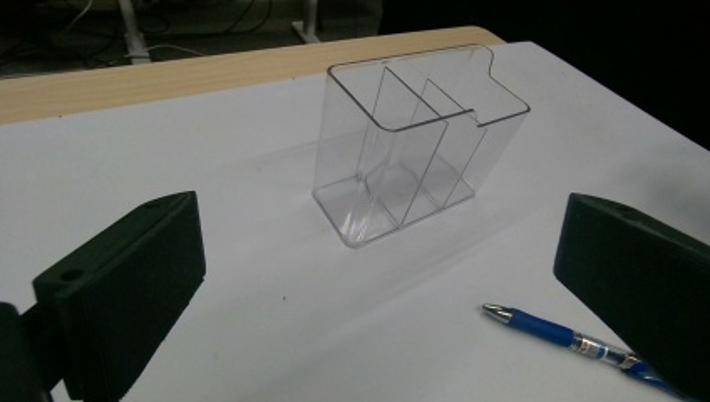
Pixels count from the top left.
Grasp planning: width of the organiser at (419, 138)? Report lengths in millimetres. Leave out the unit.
142
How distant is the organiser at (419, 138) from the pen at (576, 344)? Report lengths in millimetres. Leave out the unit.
160
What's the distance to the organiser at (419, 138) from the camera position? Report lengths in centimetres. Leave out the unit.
19
